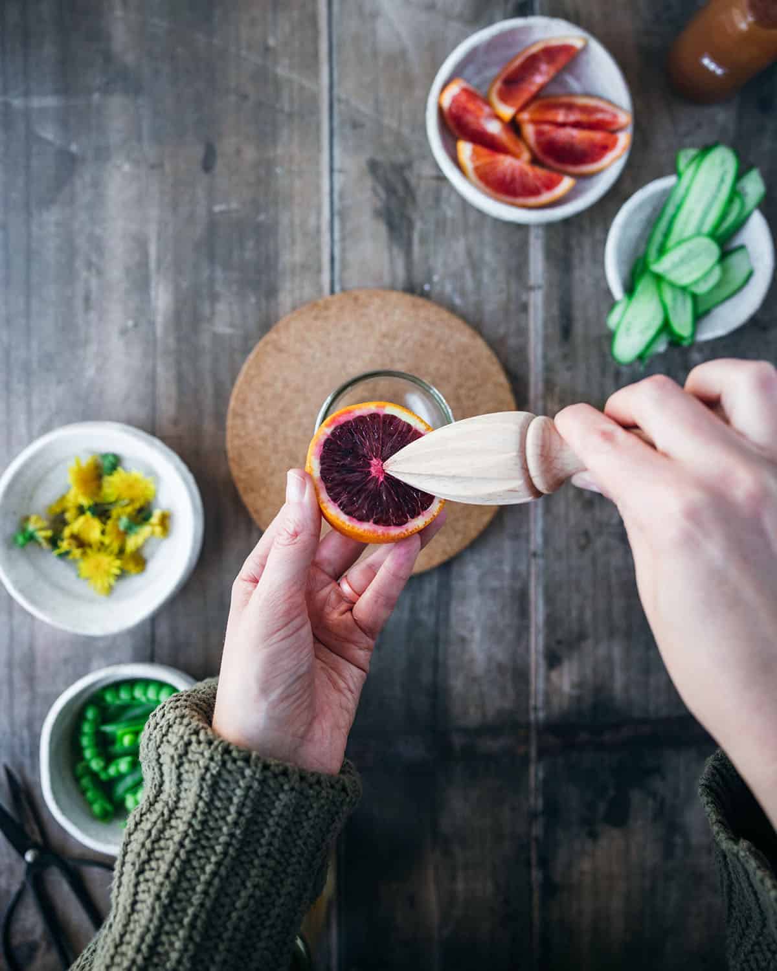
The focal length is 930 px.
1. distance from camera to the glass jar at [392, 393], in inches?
Approximately 23.3 in.
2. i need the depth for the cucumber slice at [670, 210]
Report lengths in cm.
Approximately 60.1 cm.
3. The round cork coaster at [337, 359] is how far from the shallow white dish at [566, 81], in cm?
That's roughly 25.0 cm.
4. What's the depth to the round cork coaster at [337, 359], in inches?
Close to 23.7 in.
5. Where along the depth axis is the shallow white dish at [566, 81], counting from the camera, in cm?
The depth is 63.4 cm.
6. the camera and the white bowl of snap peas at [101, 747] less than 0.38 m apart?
No.
